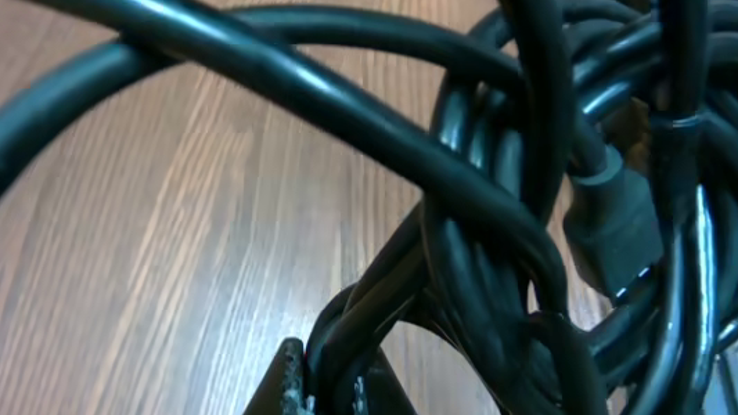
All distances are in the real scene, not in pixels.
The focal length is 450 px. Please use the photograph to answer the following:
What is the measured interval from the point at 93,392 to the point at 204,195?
0.170 m

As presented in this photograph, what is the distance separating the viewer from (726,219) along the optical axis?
0.303ft

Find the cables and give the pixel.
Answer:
[493, 219]

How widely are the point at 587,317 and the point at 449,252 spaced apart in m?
0.298

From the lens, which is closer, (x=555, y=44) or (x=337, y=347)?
(x=555, y=44)

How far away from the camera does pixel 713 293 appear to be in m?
0.092

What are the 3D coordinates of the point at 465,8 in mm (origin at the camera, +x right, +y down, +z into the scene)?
(98, -203, 464)

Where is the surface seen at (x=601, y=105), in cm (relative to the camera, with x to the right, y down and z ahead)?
(3.8, -1.7, 7.5)

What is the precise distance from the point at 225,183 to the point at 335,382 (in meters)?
0.331

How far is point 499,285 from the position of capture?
0.245 ft

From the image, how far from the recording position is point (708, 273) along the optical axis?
0.091 metres

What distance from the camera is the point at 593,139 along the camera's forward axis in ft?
0.246

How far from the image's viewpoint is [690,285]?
0.092 metres

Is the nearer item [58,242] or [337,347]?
[337,347]

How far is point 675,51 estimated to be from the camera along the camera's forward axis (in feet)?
0.243

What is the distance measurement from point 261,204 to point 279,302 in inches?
3.42

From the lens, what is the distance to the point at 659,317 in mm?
94

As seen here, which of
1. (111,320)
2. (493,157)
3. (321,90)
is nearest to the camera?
(321,90)
